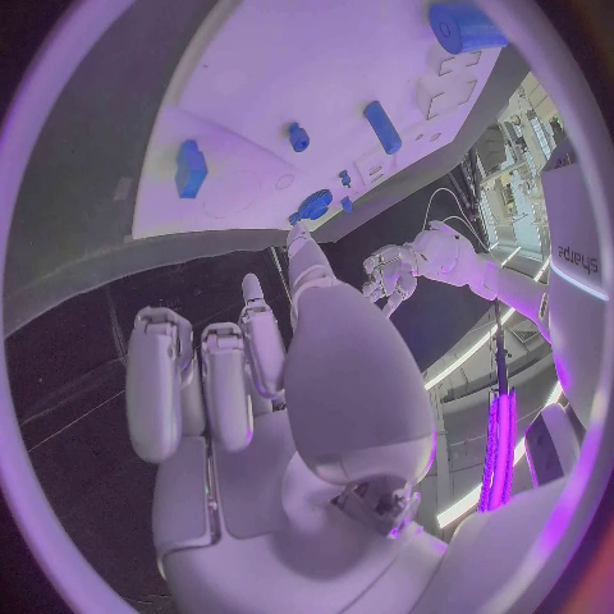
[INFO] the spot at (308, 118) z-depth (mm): 97
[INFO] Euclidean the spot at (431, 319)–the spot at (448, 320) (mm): 190
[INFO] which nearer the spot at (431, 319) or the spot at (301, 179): spot at (301, 179)
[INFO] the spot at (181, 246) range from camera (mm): 181
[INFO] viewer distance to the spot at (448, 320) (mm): 1085
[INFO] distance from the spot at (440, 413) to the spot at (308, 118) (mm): 2915
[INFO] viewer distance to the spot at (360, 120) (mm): 115
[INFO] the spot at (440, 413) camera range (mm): 1789
